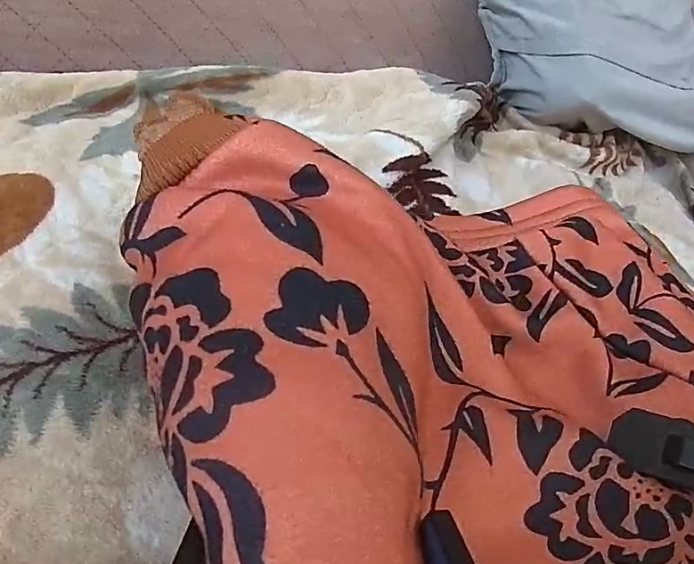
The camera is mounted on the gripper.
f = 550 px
- distance to the surface at <366, 152> minus distance to the surface at <398, 393>: 21.4 centimetres
- closer one (the surface at <693, 134>, the surface at <439, 185>): The surface at <439, 185>
- straight-line distance the surface at <366, 152> to the surface at <693, 134>: 40.6 centimetres
- measured depth of the surface at <376, 475>: 10.2 centimetres
- camera range to the surface at <334, 359>: 11.7 centimetres
- the surface at <395, 457> depth value: 10.8 centimetres
- d(the surface at <334, 359>, the surface at <395, 457>): 2.5 centimetres
